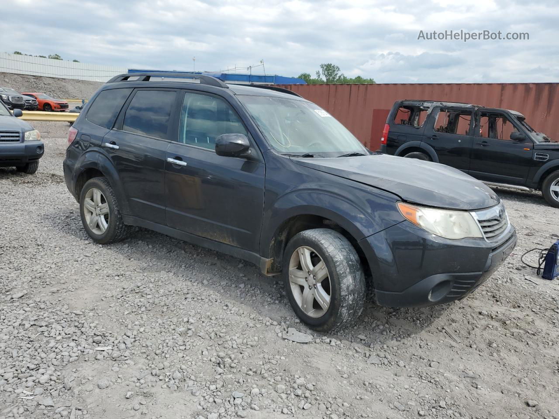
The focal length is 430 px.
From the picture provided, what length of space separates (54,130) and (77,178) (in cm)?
1450

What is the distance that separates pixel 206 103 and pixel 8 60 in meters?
48.7

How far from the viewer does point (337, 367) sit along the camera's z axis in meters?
2.81

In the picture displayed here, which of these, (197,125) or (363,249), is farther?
(197,125)

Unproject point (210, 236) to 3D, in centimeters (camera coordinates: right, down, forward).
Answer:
(-60, 23, 379)

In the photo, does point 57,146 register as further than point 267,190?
Yes

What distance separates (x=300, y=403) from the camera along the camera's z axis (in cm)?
246

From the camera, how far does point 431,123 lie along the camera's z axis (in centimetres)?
964

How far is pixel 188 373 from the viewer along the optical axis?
267 centimetres

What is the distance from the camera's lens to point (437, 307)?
12.1 ft

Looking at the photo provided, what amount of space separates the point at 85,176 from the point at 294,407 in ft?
12.6

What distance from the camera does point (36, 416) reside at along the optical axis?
2236 millimetres

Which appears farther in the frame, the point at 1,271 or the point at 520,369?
the point at 1,271

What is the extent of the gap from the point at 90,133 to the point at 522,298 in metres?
4.71

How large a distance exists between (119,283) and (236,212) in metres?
1.30

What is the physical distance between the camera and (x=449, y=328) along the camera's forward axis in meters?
3.34

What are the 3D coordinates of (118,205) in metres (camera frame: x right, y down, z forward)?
(-1.71, -0.04, 4.59)

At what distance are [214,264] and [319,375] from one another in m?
1.98

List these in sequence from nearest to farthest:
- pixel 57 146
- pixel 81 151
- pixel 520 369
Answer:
pixel 520 369, pixel 81 151, pixel 57 146

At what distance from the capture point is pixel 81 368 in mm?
2660

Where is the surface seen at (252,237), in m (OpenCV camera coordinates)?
(-0.22, 0.23, 3.49)

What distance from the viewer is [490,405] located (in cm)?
249

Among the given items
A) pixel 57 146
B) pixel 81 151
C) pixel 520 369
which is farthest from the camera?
pixel 57 146
